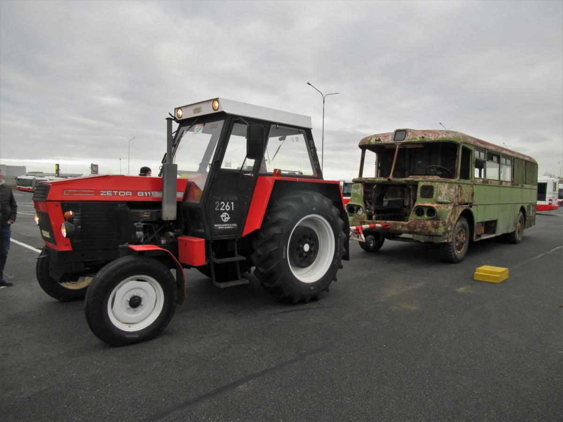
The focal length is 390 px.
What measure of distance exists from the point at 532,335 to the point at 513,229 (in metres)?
8.00

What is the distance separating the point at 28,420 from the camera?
258 cm

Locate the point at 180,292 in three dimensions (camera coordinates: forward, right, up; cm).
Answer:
(411, -107, -86)

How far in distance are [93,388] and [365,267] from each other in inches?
217

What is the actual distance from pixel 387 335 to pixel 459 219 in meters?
5.06

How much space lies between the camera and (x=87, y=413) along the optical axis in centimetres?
266

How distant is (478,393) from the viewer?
2975 mm

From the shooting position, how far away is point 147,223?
4.46 m

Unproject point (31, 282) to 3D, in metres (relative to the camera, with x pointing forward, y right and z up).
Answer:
(6.06, -3.88, -1.11)

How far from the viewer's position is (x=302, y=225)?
206 inches

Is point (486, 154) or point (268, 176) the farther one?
point (486, 154)

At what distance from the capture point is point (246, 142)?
4523 mm

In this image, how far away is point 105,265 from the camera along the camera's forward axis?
3.96 metres

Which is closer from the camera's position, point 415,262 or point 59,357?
point 59,357

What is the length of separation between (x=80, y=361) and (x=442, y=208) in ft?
21.6

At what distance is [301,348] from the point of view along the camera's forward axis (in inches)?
147

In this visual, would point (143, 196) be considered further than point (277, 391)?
Yes

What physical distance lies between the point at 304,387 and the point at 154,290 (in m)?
1.79

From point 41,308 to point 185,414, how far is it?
3.13 metres

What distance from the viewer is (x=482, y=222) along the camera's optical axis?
9.28m

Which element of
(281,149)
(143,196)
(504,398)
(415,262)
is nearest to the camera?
(504,398)

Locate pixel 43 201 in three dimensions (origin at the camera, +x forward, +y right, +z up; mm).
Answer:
(3914, -2387, 96)

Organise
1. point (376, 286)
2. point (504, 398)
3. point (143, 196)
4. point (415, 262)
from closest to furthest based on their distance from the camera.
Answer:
point (504, 398), point (143, 196), point (376, 286), point (415, 262)
